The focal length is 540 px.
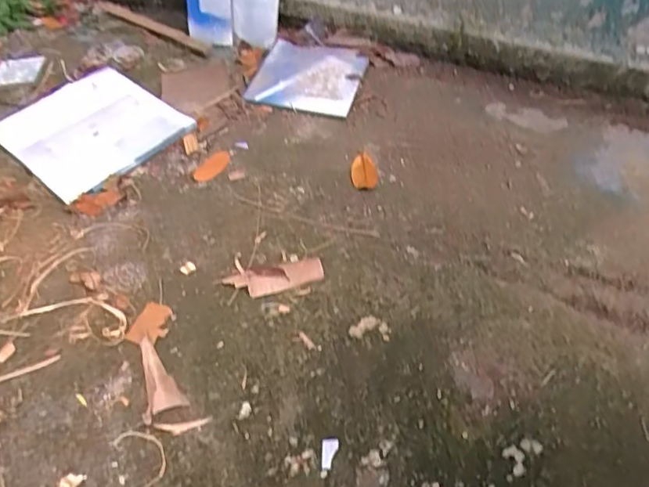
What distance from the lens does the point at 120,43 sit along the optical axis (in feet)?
6.207

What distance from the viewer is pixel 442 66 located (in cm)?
183.9

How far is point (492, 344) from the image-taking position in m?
1.094

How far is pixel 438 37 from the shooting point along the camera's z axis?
1.832 m

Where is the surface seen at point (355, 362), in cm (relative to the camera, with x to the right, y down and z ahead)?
(6.0, 23.5, 106.9)

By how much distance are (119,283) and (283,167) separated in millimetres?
517

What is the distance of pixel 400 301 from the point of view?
1173 mm

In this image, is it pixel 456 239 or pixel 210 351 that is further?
pixel 456 239

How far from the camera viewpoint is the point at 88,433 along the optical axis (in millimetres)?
989

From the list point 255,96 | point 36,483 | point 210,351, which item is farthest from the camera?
point 255,96

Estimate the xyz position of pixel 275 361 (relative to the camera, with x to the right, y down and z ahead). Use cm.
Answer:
(-9.8, 23.4, 107.7)

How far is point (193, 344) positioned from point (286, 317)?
0.197 metres

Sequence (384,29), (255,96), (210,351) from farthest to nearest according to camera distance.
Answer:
(384,29) > (255,96) > (210,351)

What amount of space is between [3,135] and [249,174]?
73.3 centimetres

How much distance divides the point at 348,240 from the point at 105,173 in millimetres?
726

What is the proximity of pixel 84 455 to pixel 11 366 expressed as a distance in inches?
10.36

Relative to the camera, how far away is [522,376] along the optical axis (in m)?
1.053

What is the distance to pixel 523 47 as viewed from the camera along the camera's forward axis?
5.631 ft

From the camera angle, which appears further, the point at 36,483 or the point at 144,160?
the point at 144,160

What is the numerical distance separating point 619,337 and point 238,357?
2.540 ft

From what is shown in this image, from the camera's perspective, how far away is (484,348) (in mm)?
1090

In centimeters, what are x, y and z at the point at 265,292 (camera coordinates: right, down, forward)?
(-12.8, 10.7, 118.4)

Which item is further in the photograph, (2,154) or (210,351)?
(2,154)
